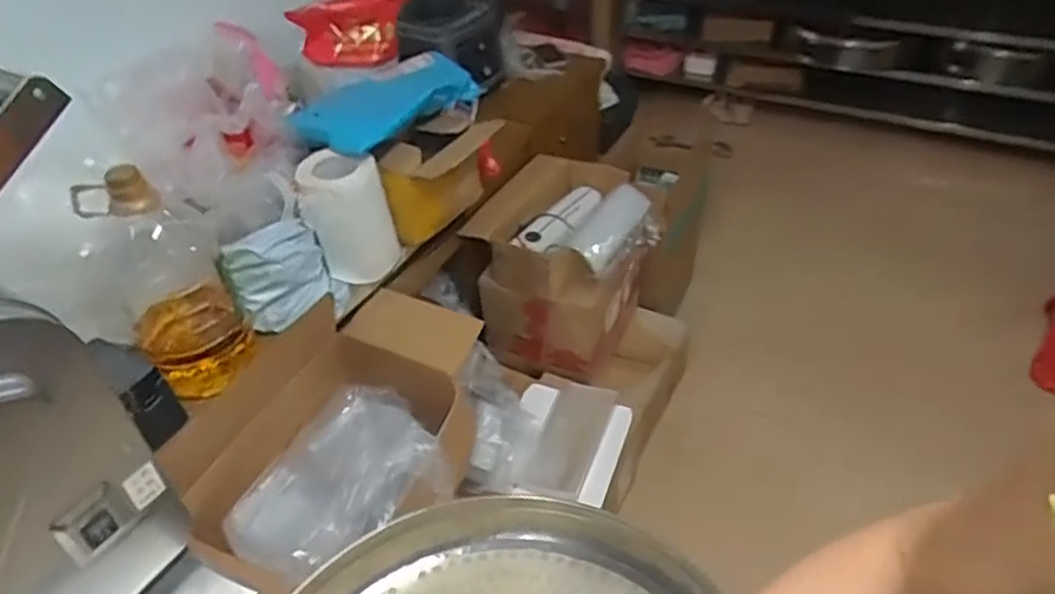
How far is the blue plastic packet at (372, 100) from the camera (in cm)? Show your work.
Opposite edges: (299, 140), (468, 73)
Real size ≈ 34.3 cm
Size in the image = √((468 − 299)² + (140 − 73)²) = 182 px
Focal length ≈ 720 px
Depth = focal length × real size / size in the image = 720 × 34.3 / 182 = 135.7 cm
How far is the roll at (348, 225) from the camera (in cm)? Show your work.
Opposite edges: (326, 148), (367, 284)
Real size ≈ 24.9 cm
Size in the image = √((367 − 326)² + (284 − 148)²) = 142 px
Depth = focal length × real size / size in the image = 720 × 24.9 / 142 = 126.3 cm
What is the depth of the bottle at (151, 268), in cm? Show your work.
Opposite edges: (115, 165), (218, 395)
Real size ≈ 36.0 cm
Size in the image = √((218 − 115)² + (395 − 165)²) = 252 px
Depth = focal length × real size / size in the image = 720 × 36.0 / 252 = 102.9 cm
